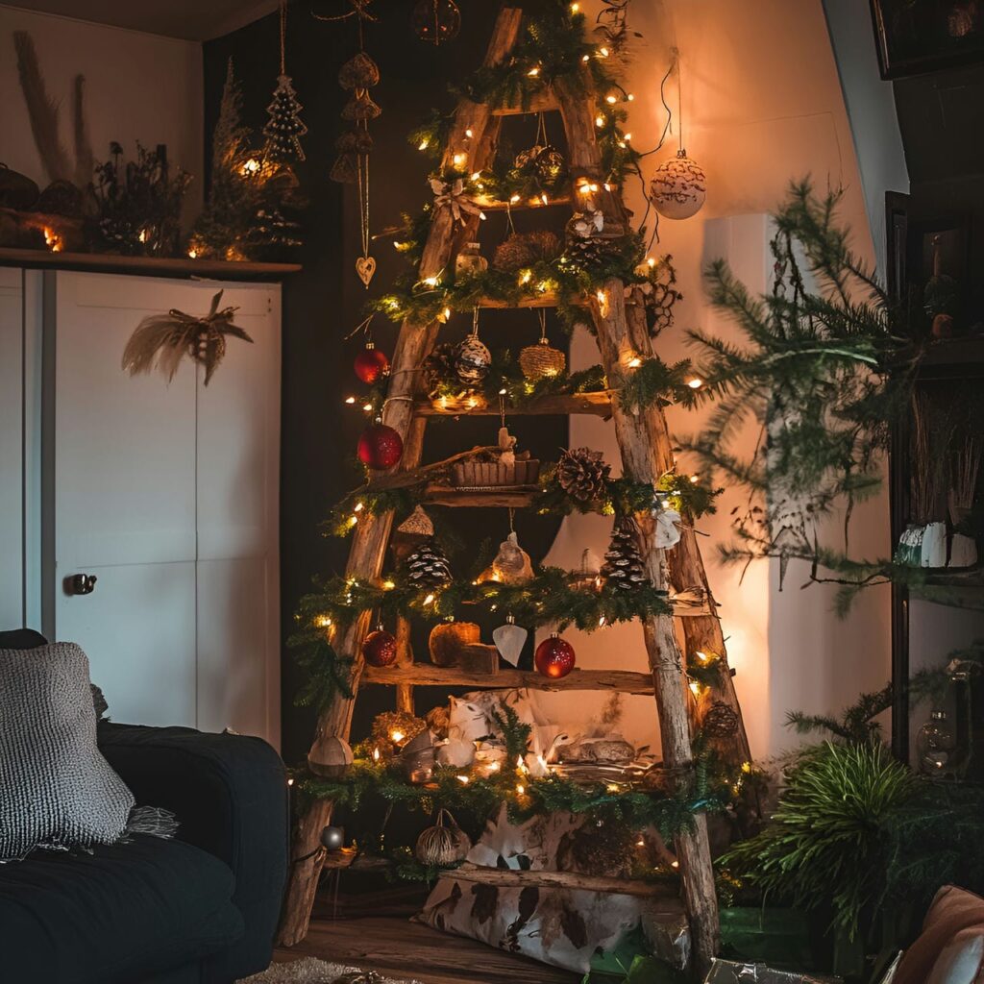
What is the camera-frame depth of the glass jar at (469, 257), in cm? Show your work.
Edges: (471, 241), (471, 276)
Actual size parallel to the image plane ≈ 9.0 cm
Size in pixels = 276 - 241 = 35 px
Focal length ≈ 1300 px
Distance from the camera = focal length * actual size / size in pixels = 1300 * 9.0 / 35 = 334.3 cm
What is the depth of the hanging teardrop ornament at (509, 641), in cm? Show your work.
Edges: (492, 631), (519, 659)
Actual size parallel to the image plane ≈ 9.9 cm
Size in pixels = sqrt((519 - 492)^2 + (659 - 631)^2) = 39 px
Distance from the camera = focal length * actual size / size in pixels = 1300 * 9.9 / 39 = 330.0 cm
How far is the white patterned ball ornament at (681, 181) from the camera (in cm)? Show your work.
Edges: (678, 150), (678, 221)
Actual size parallel to the image plane ≈ 18.6 cm
Size in pixels = 221 - 150 = 71 px
Distance from the camera = focal length * actual size / size in pixels = 1300 * 18.6 / 71 = 340.6 cm
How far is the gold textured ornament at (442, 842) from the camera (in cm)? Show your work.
Edges: (455, 821), (420, 863)
Actual size parallel to the image plane ≈ 14.1 cm
Size in pixels = sqrt((455 - 420)^2 + (863 - 821)^2) = 55 px
Distance from the camera = focal length * actual size / size in pixels = 1300 * 14.1 / 55 = 333.3 cm
